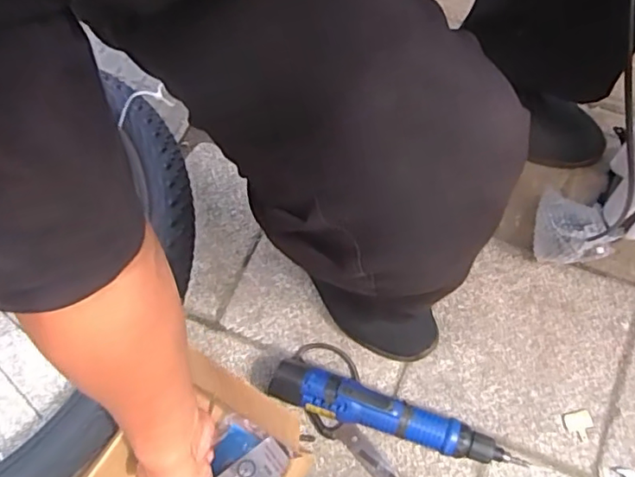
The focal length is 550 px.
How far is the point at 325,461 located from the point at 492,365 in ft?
0.769

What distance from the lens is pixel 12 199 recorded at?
0.834 feet

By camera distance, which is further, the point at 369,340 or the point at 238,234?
the point at 238,234

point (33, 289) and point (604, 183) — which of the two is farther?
point (604, 183)

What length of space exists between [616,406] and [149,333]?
0.534 meters

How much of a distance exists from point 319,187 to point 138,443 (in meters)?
0.328

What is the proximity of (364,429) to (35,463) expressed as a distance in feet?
1.142

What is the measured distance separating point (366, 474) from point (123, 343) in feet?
1.225

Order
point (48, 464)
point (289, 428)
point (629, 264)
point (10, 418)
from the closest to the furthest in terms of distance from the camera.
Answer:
point (289, 428)
point (48, 464)
point (629, 264)
point (10, 418)

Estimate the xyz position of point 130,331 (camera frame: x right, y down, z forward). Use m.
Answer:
(-0.121, 0.063, 0.383)

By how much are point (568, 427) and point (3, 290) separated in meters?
0.578

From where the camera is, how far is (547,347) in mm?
649

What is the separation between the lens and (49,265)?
11.89 inches

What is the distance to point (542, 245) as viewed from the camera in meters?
0.657

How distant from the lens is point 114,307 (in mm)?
370

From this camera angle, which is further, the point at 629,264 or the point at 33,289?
the point at 629,264

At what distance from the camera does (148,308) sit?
393 mm

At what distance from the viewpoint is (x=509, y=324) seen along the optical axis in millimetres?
670

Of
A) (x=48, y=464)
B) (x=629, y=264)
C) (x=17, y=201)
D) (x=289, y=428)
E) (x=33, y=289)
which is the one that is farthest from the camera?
(x=629, y=264)

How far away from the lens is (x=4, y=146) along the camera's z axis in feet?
0.763

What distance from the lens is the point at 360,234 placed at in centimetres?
26.9

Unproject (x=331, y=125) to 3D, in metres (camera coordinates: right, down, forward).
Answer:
(0.009, -0.053, 0.266)

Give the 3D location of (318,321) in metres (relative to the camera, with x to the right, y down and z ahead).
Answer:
(0.006, 0.109, 0.718)
